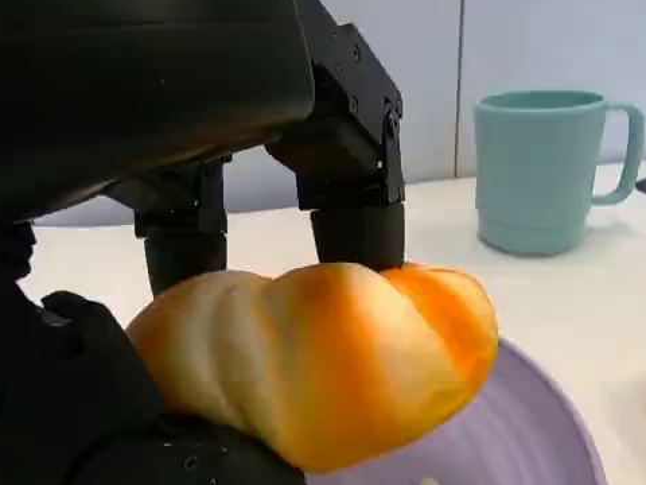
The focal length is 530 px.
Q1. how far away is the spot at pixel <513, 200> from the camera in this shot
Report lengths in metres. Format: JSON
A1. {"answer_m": 0.354}

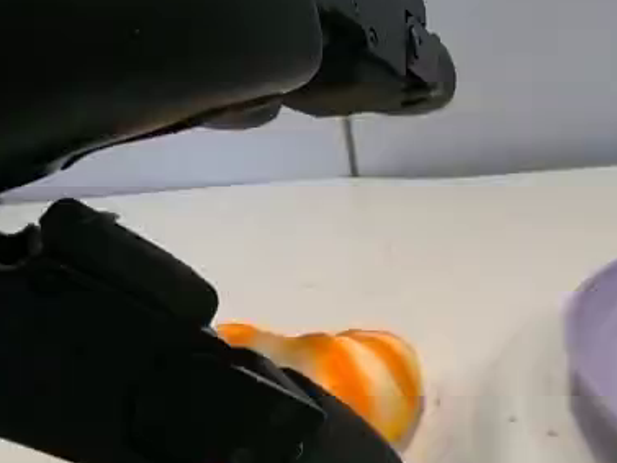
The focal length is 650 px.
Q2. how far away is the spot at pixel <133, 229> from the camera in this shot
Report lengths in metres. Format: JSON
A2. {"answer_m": 0.548}

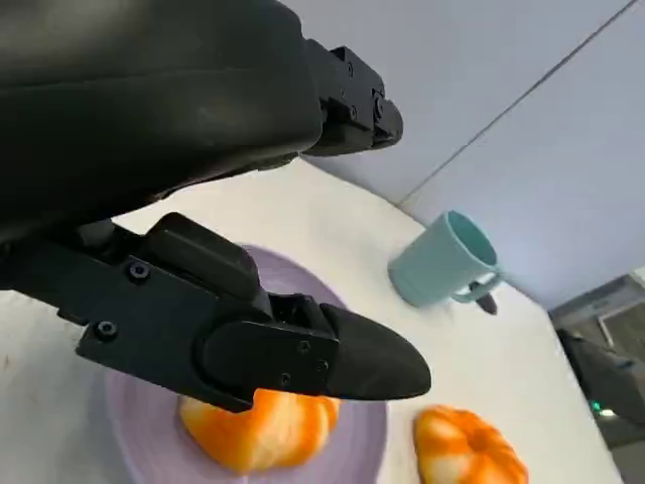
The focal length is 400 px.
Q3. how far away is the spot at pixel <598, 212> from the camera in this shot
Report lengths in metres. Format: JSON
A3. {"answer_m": 0.570}

